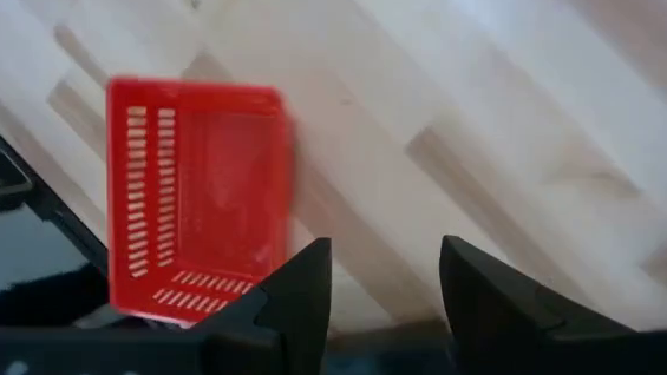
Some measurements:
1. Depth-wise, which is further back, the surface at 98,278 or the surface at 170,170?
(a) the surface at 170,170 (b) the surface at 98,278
(b) the surface at 98,278
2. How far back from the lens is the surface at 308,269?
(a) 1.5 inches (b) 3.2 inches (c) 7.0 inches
(b) 3.2 inches
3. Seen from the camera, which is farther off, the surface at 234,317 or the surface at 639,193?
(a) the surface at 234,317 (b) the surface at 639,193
(b) the surface at 639,193
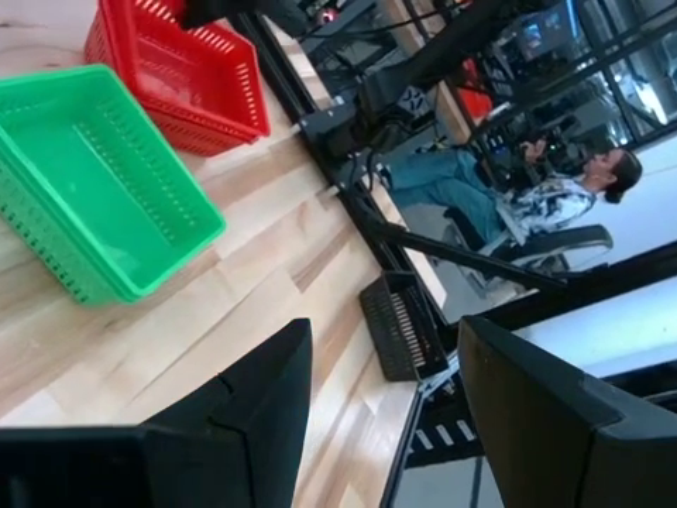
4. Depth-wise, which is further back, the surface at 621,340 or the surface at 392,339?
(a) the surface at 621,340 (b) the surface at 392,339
(a) the surface at 621,340
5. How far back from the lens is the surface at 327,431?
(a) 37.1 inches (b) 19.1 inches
(b) 19.1 inches
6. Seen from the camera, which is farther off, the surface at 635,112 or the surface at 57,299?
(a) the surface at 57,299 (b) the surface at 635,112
(b) the surface at 635,112
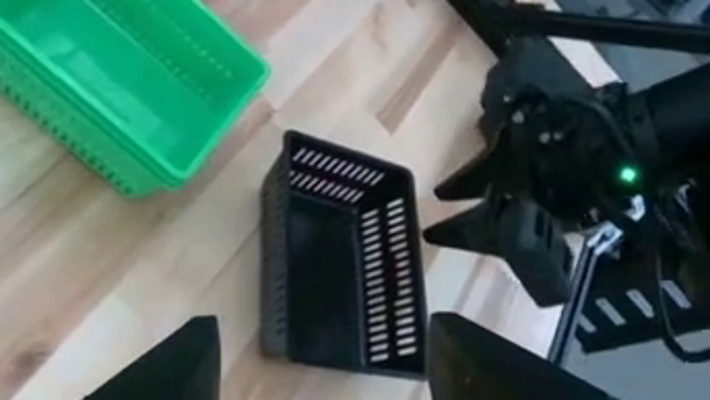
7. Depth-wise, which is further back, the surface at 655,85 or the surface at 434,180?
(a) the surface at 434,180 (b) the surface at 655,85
(a) the surface at 434,180
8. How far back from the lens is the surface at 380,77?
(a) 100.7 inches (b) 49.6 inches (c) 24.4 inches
(c) 24.4 inches
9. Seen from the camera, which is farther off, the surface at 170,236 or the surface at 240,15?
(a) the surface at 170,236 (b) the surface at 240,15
(b) the surface at 240,15
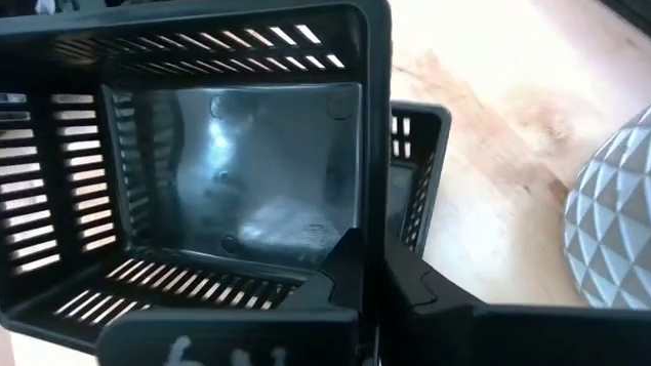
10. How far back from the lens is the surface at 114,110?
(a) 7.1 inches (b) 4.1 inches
(a) 7.1 inches
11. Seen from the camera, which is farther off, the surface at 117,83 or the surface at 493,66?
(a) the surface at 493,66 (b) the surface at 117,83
(a) the surface at 493,66
